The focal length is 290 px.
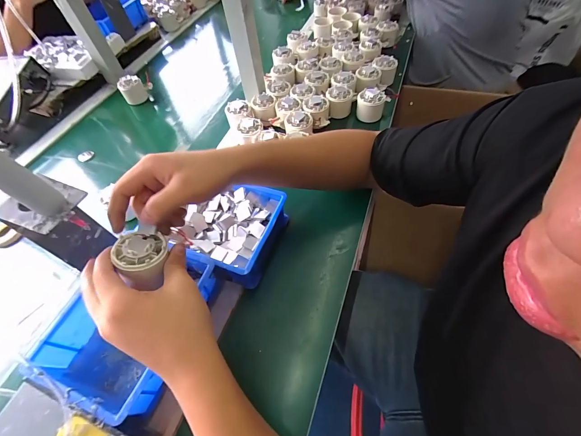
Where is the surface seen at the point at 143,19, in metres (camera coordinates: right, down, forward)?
(-0.471, -0.635, 0.919)

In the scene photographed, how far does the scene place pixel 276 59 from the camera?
72.7 cm

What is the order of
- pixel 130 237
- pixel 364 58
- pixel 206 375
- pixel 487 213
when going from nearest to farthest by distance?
pixel 206 375 < pixel 487 213 < pixel 130 237 < pixel 364 58

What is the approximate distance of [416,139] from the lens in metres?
0.374

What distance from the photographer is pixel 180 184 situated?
0.299 metres

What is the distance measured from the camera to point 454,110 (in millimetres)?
811

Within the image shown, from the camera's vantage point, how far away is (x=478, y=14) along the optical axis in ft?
2.483

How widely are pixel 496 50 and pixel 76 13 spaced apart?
1.080 metres

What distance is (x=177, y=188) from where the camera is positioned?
0.298m

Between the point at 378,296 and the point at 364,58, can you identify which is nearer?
the point at 378,296

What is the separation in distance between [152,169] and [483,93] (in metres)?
0.859

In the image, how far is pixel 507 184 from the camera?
0.268 meters

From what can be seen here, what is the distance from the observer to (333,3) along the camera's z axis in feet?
2.982

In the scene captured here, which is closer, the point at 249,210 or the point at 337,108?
the point at 249,210

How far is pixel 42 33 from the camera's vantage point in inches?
31.13

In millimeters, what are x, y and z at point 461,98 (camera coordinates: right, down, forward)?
(472, -330, 793)

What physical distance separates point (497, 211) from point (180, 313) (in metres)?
0.318

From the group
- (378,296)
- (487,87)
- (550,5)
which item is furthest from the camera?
(550,5)

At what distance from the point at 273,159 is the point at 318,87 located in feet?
1.206

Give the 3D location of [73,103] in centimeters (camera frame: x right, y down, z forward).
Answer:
(-65.0, -34.2, 85.9)

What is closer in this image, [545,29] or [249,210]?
[249,210]

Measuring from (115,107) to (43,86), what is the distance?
0.516ft

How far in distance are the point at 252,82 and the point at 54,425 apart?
0.655 meters
